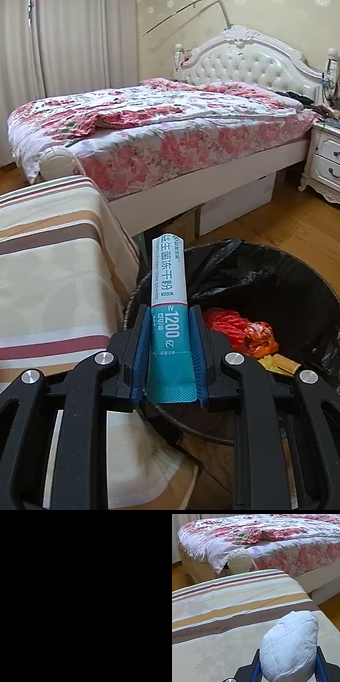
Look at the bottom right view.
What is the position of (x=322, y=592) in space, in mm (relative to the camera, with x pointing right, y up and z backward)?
(547, 49, -1199)

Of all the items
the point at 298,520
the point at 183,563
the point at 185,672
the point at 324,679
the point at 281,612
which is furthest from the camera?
the point at 183,563

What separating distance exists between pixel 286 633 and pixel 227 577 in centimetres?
31.5

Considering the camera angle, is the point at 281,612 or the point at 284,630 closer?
the point at 284,630

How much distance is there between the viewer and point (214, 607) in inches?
11.42

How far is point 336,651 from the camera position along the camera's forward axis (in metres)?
0.18

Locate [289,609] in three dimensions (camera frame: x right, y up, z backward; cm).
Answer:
(5.8, -2.0, -26.5)

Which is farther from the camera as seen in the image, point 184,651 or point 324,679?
point 184,651

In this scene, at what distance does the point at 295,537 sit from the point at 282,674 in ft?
2.68

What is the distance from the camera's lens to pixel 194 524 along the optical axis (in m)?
1.65

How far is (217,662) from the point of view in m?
0.19

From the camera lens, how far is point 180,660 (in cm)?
19.3

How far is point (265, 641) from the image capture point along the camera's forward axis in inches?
4.32

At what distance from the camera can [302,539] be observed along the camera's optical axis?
0.80 m

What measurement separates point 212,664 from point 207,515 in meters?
2.92

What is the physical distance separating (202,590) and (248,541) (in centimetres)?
40.4

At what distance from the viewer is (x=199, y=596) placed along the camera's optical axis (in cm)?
33.0

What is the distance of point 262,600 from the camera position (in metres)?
0.29

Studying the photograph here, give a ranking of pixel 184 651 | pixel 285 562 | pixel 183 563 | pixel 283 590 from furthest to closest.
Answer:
pixel 183 563 > pixel 285 562 > pixel 283 590 > pixel 184 651

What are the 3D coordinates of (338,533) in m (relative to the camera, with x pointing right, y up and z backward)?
(0.602, 0.522, -0.996)

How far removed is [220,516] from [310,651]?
307.4cm

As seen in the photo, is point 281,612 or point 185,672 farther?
point 281,612

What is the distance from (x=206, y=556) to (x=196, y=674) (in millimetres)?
603
